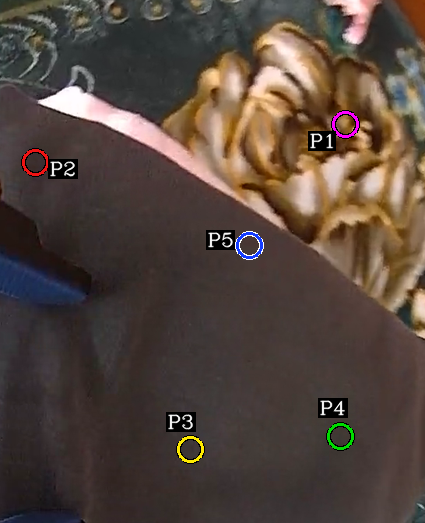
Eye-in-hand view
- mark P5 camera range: 13.5 cm
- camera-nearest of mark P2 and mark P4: mark P2
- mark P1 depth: 30.8 cm
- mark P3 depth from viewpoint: 12.2 cm
